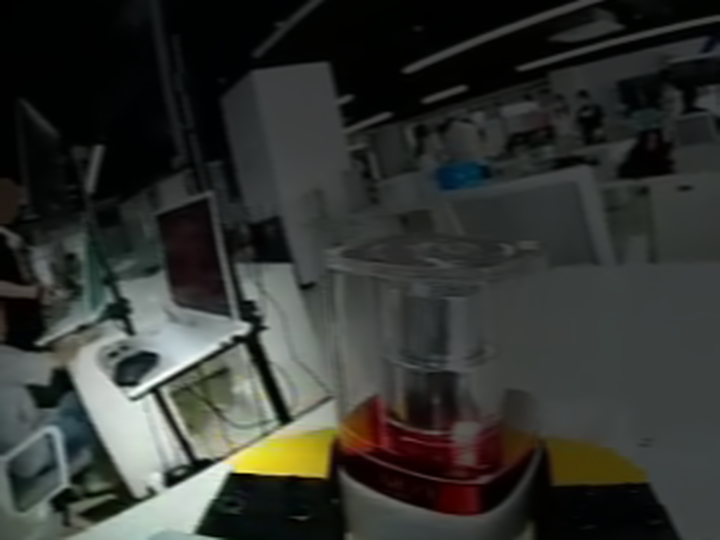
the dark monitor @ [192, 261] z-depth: 0.9 m.
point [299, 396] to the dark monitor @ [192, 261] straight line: 1.6 m.
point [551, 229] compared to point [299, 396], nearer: Point [551, 229].
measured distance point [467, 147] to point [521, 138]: 1.2 m.
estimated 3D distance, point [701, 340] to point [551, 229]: 0.6 m.
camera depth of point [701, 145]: 2.8 m.
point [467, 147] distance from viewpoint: 4.4 m.
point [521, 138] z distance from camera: 5.1 m.
